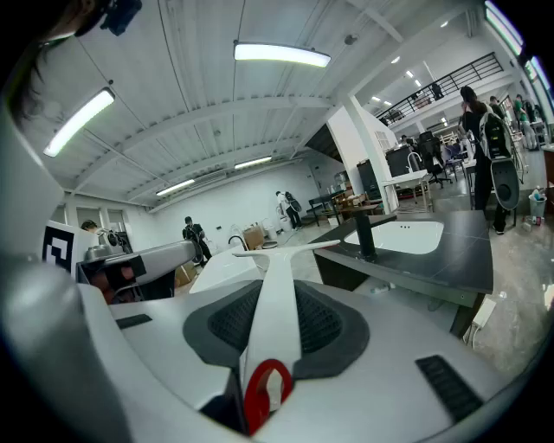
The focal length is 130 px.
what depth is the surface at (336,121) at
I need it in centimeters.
Approximately 286.0 centimeters.

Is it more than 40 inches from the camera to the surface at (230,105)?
Yes.

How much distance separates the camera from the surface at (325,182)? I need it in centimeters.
Somewhere near 548.8 centimeters.

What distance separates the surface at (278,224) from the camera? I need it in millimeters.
Depth: 5185 millimeters.

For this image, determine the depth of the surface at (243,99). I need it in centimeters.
171.5 centimeters from the camera.

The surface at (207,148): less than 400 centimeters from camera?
Yes.

